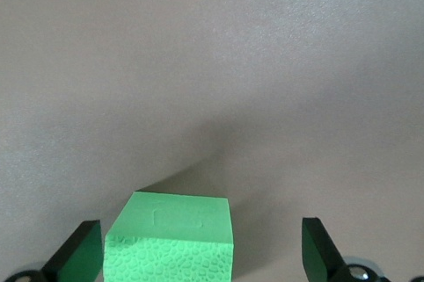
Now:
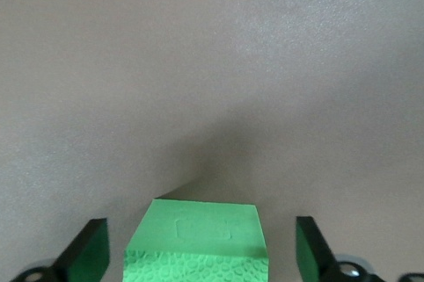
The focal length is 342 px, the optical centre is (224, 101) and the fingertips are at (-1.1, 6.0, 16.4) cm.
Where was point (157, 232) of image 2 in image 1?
[136, 220]
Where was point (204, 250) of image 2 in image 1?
[177, 236]
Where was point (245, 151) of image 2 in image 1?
[220, 149]
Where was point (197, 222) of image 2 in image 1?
[173, 212]
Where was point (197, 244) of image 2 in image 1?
[171, 231]
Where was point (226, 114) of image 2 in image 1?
[202, 115]
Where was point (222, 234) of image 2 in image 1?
[194, 222]
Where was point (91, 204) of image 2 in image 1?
[76, 195]
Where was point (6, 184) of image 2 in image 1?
out of view
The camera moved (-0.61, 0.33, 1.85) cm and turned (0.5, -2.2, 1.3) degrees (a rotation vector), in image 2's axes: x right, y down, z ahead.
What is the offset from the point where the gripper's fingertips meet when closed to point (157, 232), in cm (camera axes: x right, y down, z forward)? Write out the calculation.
Same point in image 1: (136, 220)
Lens distortion: small
Corrected for the turn = (136, 220) rotated by (-0.5, 2.2, -1.3) degrees = (152, 224)
Shift in y = 224 - 232 = -8 px, too small to triangulate
Depth: about 15.6 cm
Right of the camera = (x - centre x) * depth / focal length = (157 - 224) * 15.6 / 342 = -3.1 cm
Down from the camera = (y - centre y) * depth / focal length = (232 - 101) * 15.6 / 342 = 6.0 cm
From the fingertips = (right, down, depth) - fingertips = (-3.1, 6.0, 15.6) - (-1.1, 6.0, 16.4) = (-2.0, 0.0, -0.8) cm
Is that point where the fingertips would close? yes
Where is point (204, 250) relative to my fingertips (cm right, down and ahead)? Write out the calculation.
Same point in image 1: (177, 236)
Lens distortion: small
Corrected for the turn = (177, 236) rotated by (-0.5, 2.2, -1.3) degrees = (193, 240)
Shift in x = 193 - 204 = -11 px
Pixels from centre = 193 - 224 = -31 px
Depth = (focal length * move right - pixels from centre * move ahead) / shift = (342 * (-0.61) - (-31) * 1.85) / (-11) = (-208.62 - (-57.35)) / (-11) = -151.27 / (-11) = 13.8 cm
Right of the camera = (x - centre x) * depth / focal length = (204 - 224) * 13.8 / 342 = -0.8 cm
Down from the camera = (y - centre y) * depth / focal length = (250 - 101) * 13.8 / 342 = 6.0 cm
From the fingertips = (right, down, depth) - fingertips = (-0.8, 6.0, 13.8) - (-1.1, 6.0, 16.4) = (0.3, 0.0, -2.6) cm
Is that point where the fingertips would close? maybe
